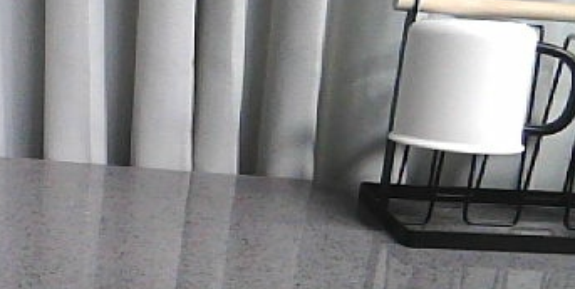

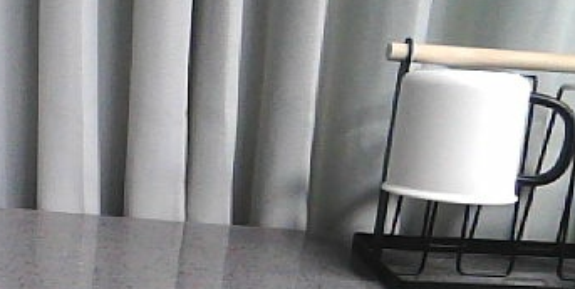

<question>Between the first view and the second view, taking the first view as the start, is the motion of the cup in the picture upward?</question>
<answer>no</answer>
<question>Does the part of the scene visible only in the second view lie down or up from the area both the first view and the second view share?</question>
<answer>up</answer>
